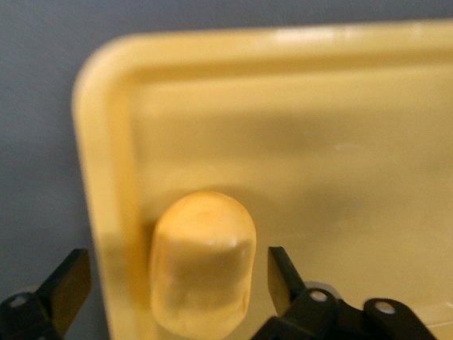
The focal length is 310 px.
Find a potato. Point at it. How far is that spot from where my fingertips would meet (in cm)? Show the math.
Where the fingertips would meet: pixel (179, 268), depth ≈ 16.4 cm
Potato: pixel (202, 268), depth ≈ 17.1 cm
Forward = object depth − fingertip depth = 17.1 − 16.4 = 0.7 cm
Right of the fingertips ≈ 1.2 cm
Down from the fingertips ≈ 0.2 cm
Distance = √(forward² + right² + down²) = √(0.7² + 1.2² + 0.2²) = 1.4 cm
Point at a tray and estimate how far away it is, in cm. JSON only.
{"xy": [301, 140], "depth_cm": 20.7}
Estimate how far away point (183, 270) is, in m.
0.170
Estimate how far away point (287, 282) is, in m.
0.118
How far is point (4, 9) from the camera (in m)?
0.168
